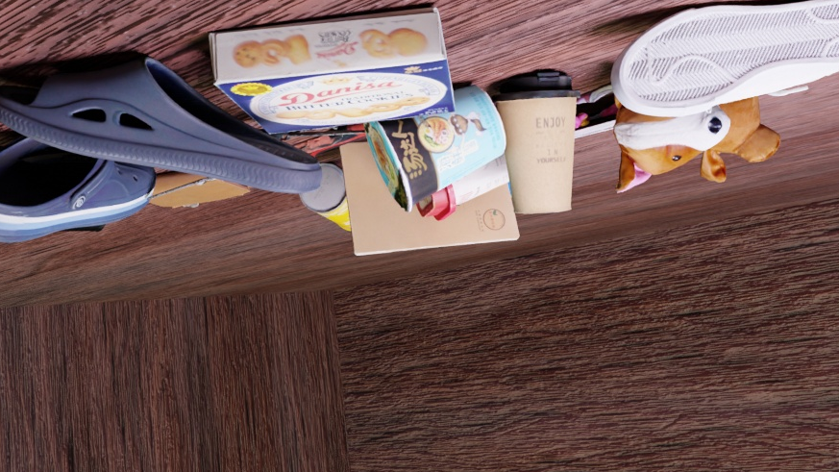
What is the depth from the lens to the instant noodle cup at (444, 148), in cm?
89.5
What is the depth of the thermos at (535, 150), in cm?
92.5
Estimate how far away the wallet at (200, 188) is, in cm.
116.5
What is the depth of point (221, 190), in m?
0.931
